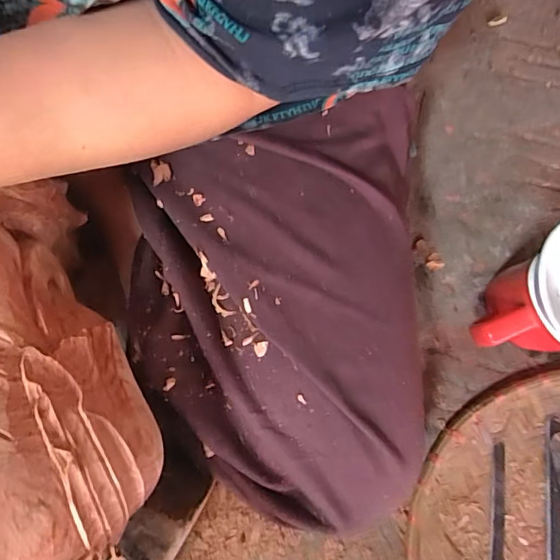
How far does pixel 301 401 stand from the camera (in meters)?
0.272

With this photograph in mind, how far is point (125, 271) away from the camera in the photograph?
13.19 inches

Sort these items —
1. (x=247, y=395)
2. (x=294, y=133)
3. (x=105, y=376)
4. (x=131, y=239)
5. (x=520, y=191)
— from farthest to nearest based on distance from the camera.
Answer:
(x=520, y=191), (x=131, y=239), (x=294, y=133), (x=247, y=395), (x=105, y=376)

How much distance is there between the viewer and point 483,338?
34.5cm

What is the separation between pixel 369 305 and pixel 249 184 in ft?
0.342

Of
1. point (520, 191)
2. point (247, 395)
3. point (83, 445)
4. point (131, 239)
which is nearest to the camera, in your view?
point (83, 445)

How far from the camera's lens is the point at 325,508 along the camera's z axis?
27.8 centimetres

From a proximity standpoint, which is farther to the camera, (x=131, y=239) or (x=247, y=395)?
(x=131, y=239)

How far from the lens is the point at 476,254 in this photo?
0.430 m

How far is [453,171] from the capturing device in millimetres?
444

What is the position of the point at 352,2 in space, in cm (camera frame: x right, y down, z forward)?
(2.8, -10.7, 17.9)

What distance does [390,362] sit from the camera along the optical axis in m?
0.285

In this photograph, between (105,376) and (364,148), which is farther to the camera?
(364,148)

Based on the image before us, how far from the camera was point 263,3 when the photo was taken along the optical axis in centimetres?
17.9

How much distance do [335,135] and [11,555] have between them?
0.260 meters

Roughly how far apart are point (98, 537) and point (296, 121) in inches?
9.56

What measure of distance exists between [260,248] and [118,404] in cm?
12.2

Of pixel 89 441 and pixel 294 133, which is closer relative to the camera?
pixel 89 441

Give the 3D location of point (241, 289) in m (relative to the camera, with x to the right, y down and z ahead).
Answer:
(-0.023, 0.004, 0.283)

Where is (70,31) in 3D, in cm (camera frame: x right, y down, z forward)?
(-8.4, -10.0, 18.6)

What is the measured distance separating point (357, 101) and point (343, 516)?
0.817 ft

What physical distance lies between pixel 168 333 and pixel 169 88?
0.135m

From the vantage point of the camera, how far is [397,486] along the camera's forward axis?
0.284 meters
